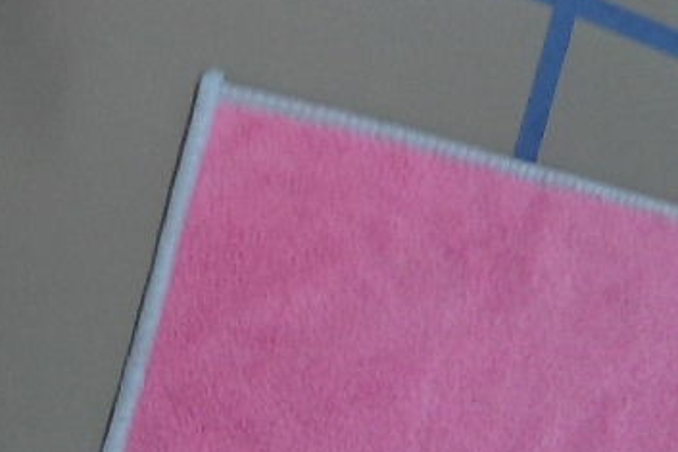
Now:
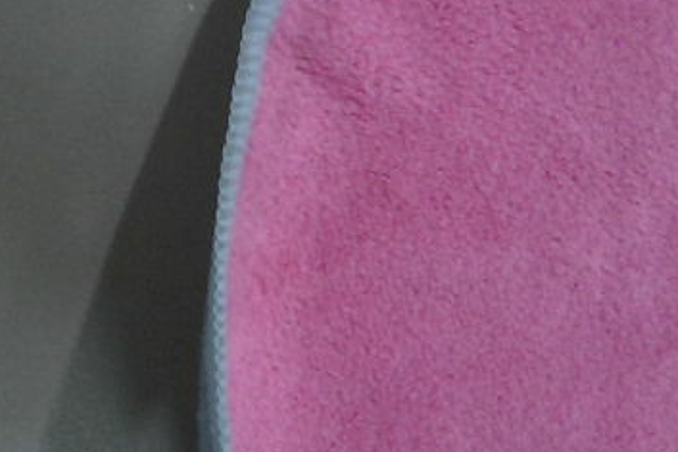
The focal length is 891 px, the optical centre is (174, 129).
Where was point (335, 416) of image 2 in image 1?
out of view
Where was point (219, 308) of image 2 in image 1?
out of view
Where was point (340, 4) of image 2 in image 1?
[176, 442]
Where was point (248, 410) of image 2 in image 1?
out of view
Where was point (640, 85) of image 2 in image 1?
[391, 432]
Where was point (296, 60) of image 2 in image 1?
out of view
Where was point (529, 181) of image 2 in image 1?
out of view
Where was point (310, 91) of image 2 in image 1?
out of view
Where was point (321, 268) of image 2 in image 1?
out of view
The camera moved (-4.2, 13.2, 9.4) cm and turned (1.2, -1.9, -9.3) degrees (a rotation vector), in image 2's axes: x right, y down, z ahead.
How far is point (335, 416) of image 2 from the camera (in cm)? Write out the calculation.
Same point in image 1: out of view, so can't triangulate
Depth: about 19.3 cm
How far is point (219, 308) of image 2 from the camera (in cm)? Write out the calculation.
Same point in image 1: out of view, so can't triangulate
Depth: about 18.4 cm
